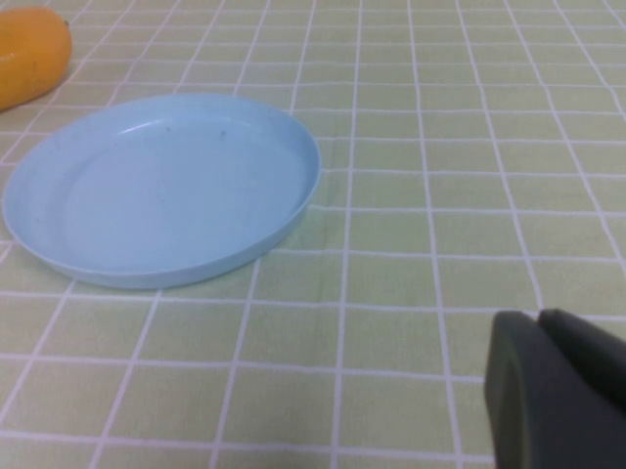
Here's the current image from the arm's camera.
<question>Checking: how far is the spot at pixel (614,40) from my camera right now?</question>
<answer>Roughly 57.1 cm from the viewpoint.</answer>
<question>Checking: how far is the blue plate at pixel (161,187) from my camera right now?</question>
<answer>Roughly 39.9 cm from the viewpoint.</answer>
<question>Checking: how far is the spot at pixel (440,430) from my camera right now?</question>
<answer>Roughly 25.5 cm from the viewpoint.</answer>
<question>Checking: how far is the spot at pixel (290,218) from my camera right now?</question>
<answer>Roughly 34.2 cm from the viewpoint.</answer>
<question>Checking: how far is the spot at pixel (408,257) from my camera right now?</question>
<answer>Roughly 34.1 cm from the viewpoint.</answer>
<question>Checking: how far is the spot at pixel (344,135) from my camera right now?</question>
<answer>Roughly 45.1 cm from the viewpoint.</answer>
